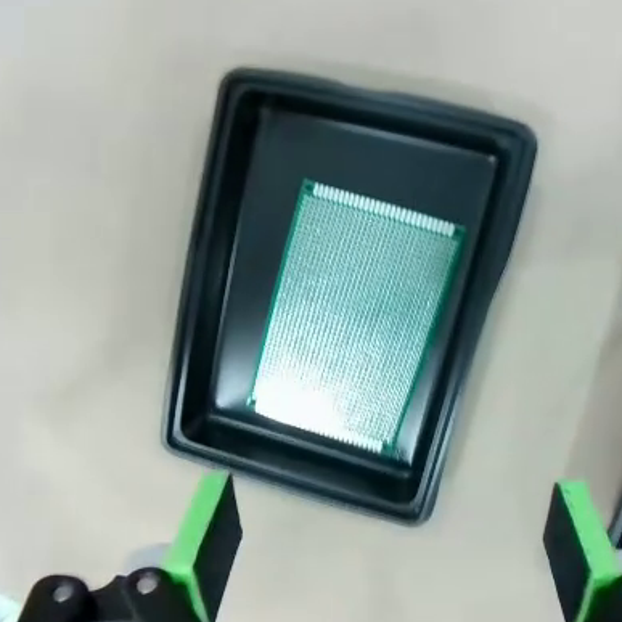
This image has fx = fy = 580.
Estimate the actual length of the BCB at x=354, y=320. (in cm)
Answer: 12 cm
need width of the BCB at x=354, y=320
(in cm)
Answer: 8 cm
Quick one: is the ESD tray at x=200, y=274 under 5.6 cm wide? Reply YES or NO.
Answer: NO
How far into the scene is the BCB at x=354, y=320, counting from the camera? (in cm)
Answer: 28 cm
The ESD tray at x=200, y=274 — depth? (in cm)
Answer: 25 cm
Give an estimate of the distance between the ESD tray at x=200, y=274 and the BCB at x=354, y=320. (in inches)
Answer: 3 in
